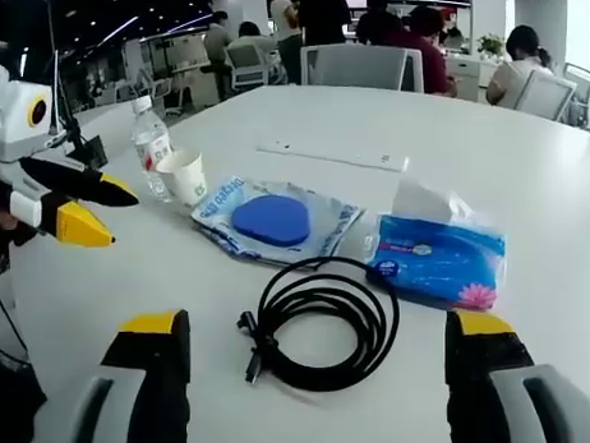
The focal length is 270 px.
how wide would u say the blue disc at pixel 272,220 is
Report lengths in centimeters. 10.1 centimeters
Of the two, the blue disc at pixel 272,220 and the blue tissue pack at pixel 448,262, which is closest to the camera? the blue tissue pack
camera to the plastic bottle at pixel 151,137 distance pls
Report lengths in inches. 14.2 inches
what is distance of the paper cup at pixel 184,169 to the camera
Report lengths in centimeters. 33.5 centimeters
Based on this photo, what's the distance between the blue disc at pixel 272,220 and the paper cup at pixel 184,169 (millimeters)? 139 millimeters
